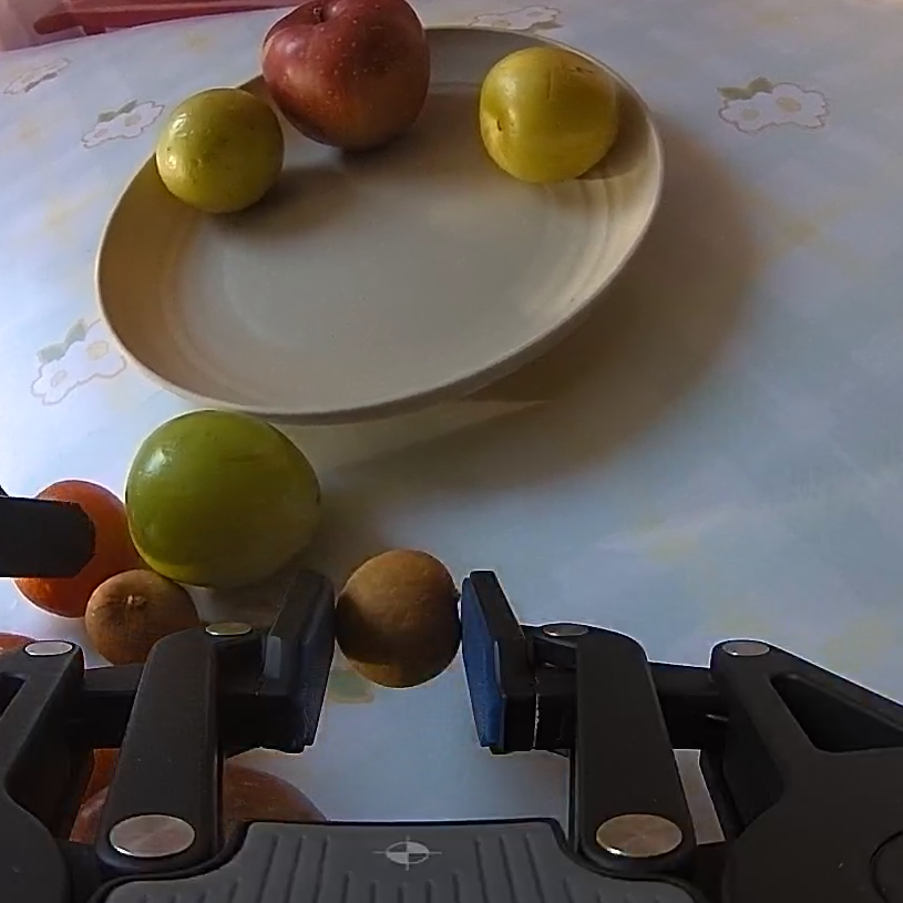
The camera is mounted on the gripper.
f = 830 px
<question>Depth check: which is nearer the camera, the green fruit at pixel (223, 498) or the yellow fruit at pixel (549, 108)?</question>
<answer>The green fruit.</answer>
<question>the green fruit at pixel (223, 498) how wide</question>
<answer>~4.9 cm.</answer>
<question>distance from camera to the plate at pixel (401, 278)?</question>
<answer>~26.9 cm.</answer>
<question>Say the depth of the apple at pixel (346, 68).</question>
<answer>~27.3 cm.</answer>
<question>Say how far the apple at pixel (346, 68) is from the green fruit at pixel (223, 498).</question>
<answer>~16.2 cm.</answer>
